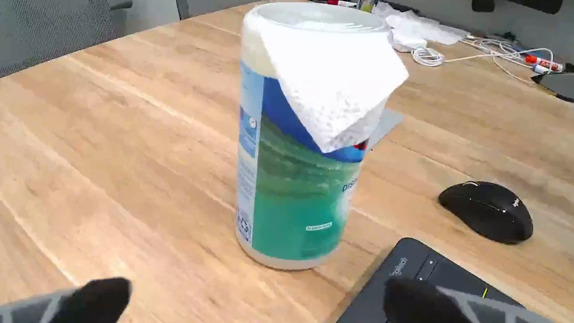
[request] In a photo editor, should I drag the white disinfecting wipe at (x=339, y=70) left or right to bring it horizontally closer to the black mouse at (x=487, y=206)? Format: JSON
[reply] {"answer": "right"}
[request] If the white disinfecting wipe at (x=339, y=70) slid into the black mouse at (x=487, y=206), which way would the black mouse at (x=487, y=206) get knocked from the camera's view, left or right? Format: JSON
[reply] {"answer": "right"}
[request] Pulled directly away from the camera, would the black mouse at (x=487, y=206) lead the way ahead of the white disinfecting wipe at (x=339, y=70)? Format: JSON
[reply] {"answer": "yes"}
